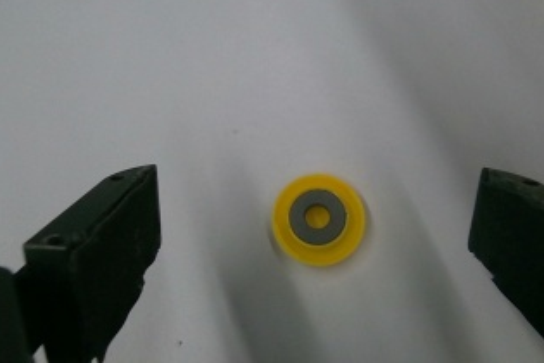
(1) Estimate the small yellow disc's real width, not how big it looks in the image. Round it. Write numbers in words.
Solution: One inch
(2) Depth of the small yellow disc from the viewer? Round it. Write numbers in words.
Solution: Five inches
